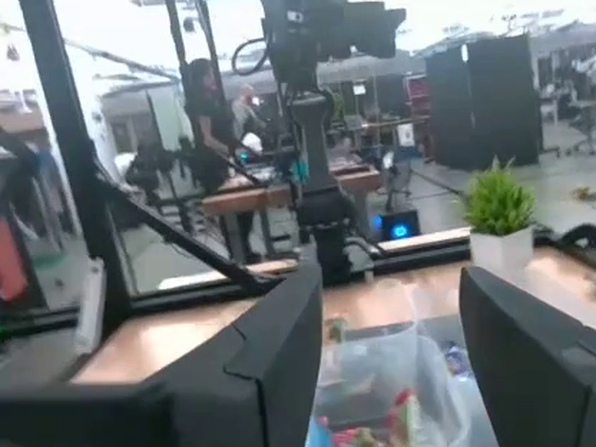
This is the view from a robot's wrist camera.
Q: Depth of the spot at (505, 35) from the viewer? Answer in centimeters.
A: 456.1 centimeters
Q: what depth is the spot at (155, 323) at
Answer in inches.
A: 29.6 inches
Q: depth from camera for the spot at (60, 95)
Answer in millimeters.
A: 719 millimeters
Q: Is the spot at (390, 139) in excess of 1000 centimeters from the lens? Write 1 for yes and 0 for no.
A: 0
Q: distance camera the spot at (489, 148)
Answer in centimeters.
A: 478.1 centimeters
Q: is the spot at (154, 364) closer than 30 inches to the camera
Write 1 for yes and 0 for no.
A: 1
